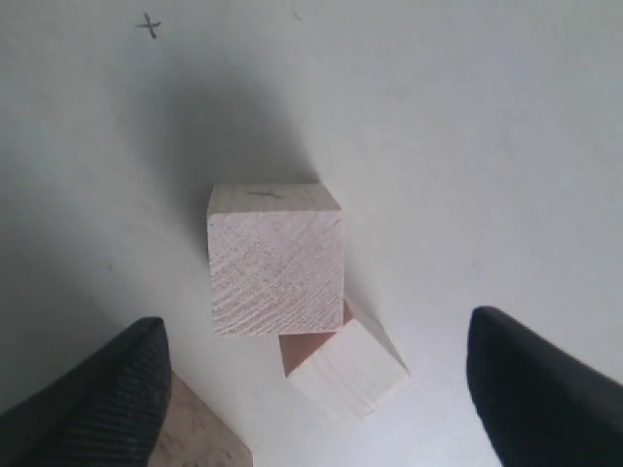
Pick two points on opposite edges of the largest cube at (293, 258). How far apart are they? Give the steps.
Physical span ≈ 4.8 cm
Opposite edges: (210, 260), (343, 258)
Span in pixels = √((343 − 210)² + (260 − 258)²) = 133 px
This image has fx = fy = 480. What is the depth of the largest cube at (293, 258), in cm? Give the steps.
Distance from the camera = focal length × physical span / span in pixels = 480 × 4.8 / 133 = 17.3 cm
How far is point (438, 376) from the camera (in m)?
0.259
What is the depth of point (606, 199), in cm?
24.8
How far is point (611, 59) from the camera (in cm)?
23.1
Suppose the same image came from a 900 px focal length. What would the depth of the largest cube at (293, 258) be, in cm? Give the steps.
Distance from the camera = focal length × physical span / span in pixels = 900 × 4.8 / 133 = 32.5 cm
